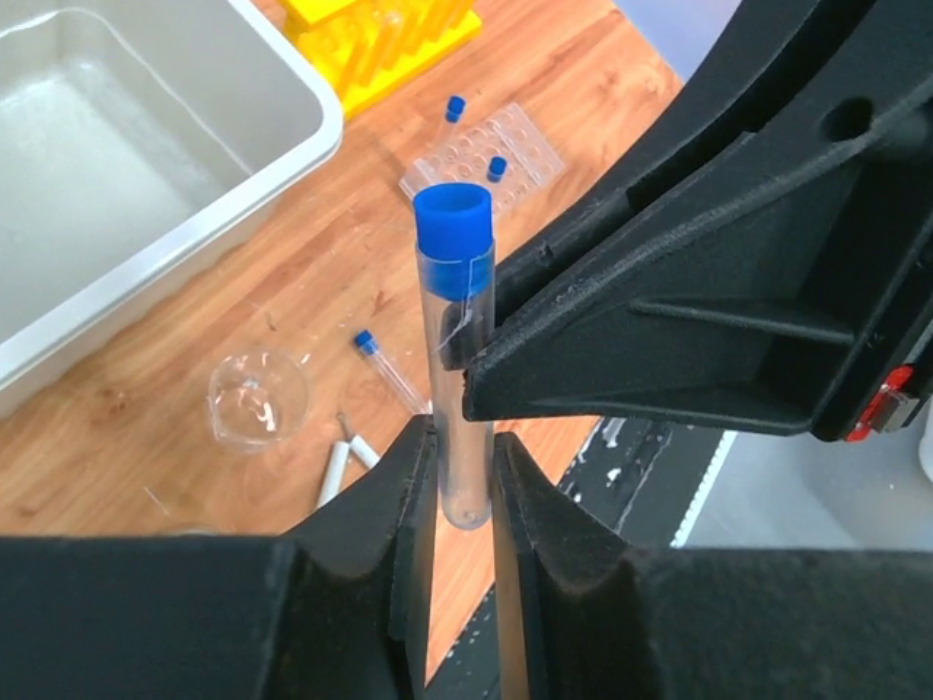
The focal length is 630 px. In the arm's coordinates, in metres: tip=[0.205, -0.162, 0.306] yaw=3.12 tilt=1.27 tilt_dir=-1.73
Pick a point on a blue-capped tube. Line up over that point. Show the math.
Blue-capped tube: at (454, 203)
Where the gripper would land: (464, 434)
Gap right in the picture ≈ -0.027 m
Gap up in the picture ≈ 0.021 m
Picture right, in the arm's axes = (cos(yaw), sin(yaw)) = (cos(3.12), sin(3.12)) = (-1.000, 0.022)
Picture up, in the arm's axes = (-sin(yaw), cos(yaw)) = (-0.022, -1.000)
Move = gap right · picture right + gap up · picture up = -0.027 · (-1.000, 0.022) + 0.021 · (-0.022, -1.000) = (0.027, -0.022) m
Target = tip + move = (0.205, -0.162) + (0.027, -0.022) = (0.232, -0.184) m
Distance to move = √(0.027² + (-0.022)²) = 0.035 m
Lined up already (within 0.02 m)? 0.035 ≥ 0.02, so no
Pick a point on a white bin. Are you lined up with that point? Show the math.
White bin: at (72, 131)
Where the gripper would land: (464, 434)
Gap right in the picture ≈ -0.167 m
Gap up in the picture ≈ 0.246 m
Picture right, in the arm's axes = (cos(yaw), sin(yaw)) = (cos(3.12), sin(3.12)) = (-1.000, 0.022)
Picture up, in the arm's axes = (-sin(yaw), cos(yaw)) = (-0.022, -1.000)
Move = gap right · picture right + gap up · picture up = -0.167 · (-1.000, 0.022) + 0.246 · (-0.022, -1.000) = (0.162, -0.250) m
Target = tip + move = (0.205, -0.162) + (0.162, -0.250) = (0.367, -0.412) m
Distance to move = √(0.162² + (-0.250)²) = 0.298 m
Lined up (within 0.02 m)? 0.298 ≥ 0.02, so no
